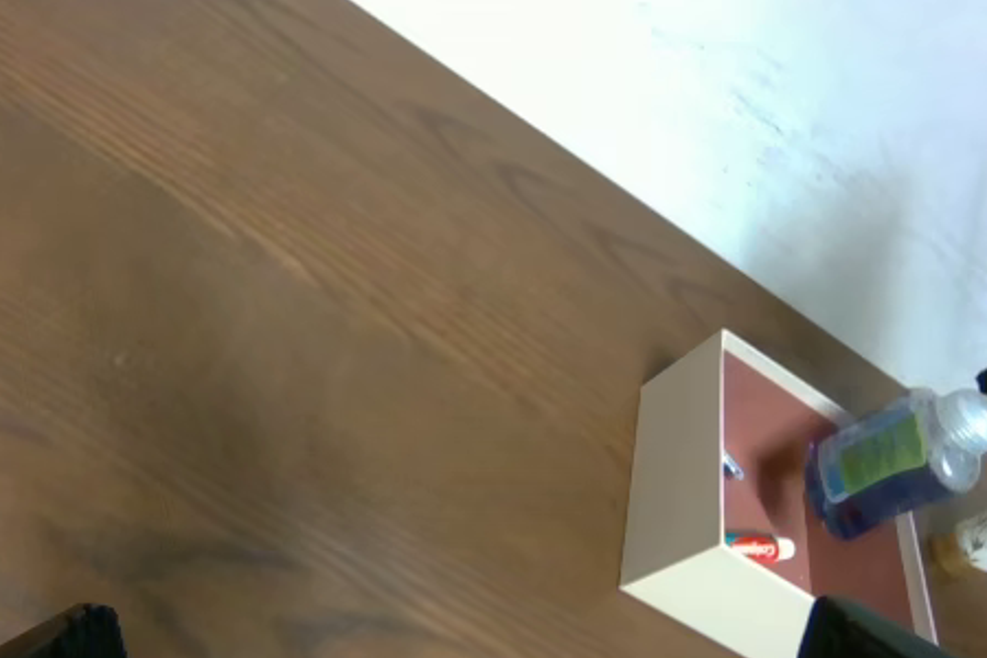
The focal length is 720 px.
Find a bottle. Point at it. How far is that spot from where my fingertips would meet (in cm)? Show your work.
Where the fingertips would meet: pixel (439, 637), depth ≈ 9.5 cm
Bottle: pixel (902, 461), depth ≈ 47.7 cm
Forward = object depth − fingertip depth = 47.7 − 9.5 = 38.2 cm
Right of the fingertips ≈ 30.9 cm
Down from the fingertips ≈ 1.8 cm
Distance = √(forward² + right² + down²) = √(38.2² + 30.9² + 1.8²) = 49.2 cm
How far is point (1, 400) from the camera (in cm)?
34.6
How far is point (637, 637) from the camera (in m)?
0.465
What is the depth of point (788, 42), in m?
0.612
